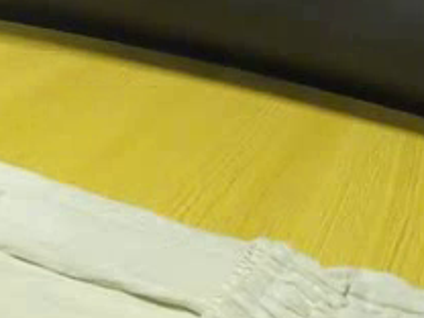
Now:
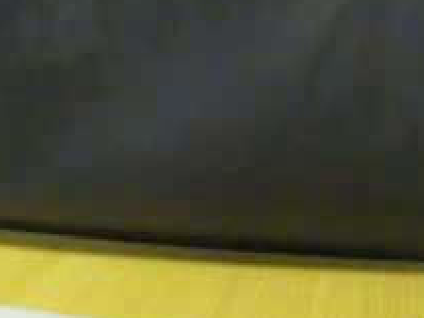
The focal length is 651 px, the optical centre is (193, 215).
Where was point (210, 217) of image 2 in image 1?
out of view
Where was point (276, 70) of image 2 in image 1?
out of view
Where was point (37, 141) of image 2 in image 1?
out of view
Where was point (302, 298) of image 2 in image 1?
out of view
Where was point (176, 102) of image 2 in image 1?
out of view
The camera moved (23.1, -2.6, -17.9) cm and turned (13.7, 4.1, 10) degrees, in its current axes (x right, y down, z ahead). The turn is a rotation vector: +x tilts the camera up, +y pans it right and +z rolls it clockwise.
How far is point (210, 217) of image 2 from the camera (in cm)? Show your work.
Match in image 1: out of view, so can't triangulate
Depth by eye ≈ 64.5 cm
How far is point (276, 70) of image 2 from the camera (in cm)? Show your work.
Match in image 1: out of view, so can't triangulate
Depth by eye ≈ 55.8 cm
